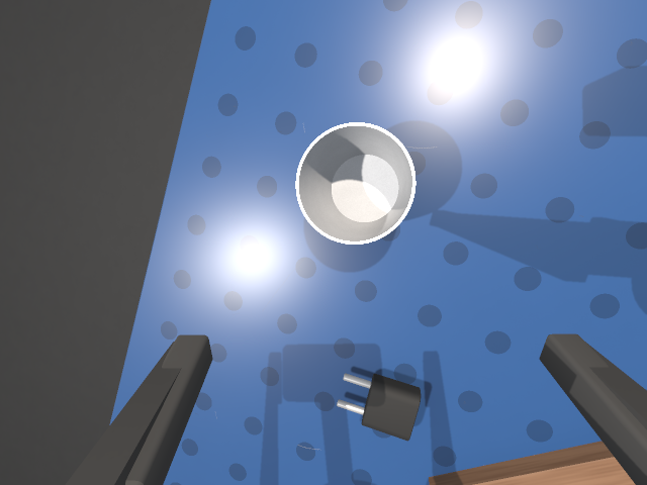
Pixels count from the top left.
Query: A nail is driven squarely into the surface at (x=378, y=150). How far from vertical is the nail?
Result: ~79 deg
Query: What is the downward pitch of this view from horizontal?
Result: ~76 deg
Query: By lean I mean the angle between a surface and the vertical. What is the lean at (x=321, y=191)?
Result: ~10 deg
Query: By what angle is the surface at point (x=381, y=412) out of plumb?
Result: ~90 deg
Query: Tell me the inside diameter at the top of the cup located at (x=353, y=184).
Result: ~5.3 cm
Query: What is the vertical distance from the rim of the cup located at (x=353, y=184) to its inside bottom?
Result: ~5.1 cm
